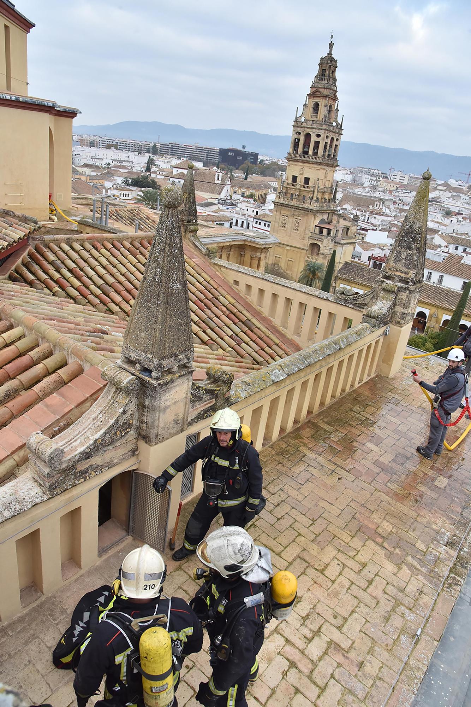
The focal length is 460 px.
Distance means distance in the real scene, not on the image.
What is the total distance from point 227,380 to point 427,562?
3.24 m

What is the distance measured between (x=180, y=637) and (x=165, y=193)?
3.42m

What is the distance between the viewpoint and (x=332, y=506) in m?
6.08

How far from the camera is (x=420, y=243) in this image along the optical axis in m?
9.37

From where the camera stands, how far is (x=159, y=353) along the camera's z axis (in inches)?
161

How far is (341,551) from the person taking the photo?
17.7 feet

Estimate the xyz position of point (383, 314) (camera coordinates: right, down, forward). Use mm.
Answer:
(2956, -773, 9242)

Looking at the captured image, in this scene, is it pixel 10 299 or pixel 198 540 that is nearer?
pixel 198 540

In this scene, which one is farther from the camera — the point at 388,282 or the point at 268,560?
the point at 388,282

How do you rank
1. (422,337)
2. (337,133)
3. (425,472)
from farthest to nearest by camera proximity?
(337,133), (422,337), (425,472)

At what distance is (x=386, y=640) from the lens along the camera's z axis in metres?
4.45

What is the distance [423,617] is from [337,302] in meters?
6.19

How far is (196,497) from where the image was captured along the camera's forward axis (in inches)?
227

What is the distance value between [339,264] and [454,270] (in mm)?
16333

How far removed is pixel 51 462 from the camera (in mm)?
3488

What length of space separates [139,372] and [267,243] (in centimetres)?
1044

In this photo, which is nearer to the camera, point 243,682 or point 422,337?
point 243,682

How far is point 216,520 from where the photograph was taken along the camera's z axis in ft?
18.0

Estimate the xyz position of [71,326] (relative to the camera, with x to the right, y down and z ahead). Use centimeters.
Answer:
(-212, -35, 596)

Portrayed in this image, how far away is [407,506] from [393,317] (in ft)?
14.8

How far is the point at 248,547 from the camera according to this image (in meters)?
2.99

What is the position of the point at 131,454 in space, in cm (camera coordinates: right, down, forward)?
(-101, 97, 446)

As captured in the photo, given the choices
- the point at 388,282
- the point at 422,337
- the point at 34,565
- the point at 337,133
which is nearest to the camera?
the point at 34,565
